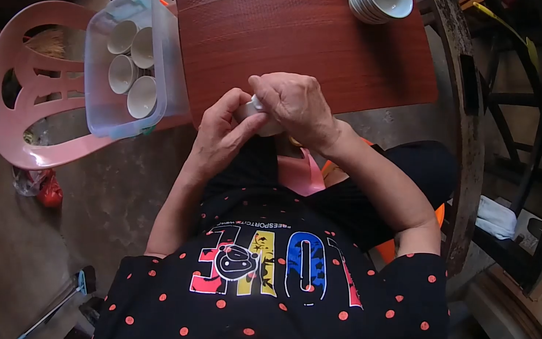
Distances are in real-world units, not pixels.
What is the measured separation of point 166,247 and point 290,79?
299mm

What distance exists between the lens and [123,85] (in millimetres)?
450

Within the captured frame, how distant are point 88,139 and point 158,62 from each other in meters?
0.287

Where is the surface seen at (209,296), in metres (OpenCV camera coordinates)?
(-0.060, 0.132, 0.200)

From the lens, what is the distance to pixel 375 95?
1.411 ft

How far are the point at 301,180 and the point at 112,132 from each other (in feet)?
1.547

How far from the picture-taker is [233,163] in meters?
0.505

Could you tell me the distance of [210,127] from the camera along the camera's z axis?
0.256 m

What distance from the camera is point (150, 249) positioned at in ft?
1.088

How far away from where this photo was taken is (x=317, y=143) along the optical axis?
264 mm

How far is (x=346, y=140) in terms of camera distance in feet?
0.874

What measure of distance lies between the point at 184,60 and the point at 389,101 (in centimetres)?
45.5

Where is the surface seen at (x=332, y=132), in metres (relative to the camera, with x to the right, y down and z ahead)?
(0.073, -0.043, 0.261)

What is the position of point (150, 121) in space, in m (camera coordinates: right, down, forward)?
(-0.226, -0.088, 0.376)

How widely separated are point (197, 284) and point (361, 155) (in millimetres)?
242

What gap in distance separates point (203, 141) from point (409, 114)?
1032mm

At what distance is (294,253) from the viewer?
0.266 meters

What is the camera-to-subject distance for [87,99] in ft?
1.226
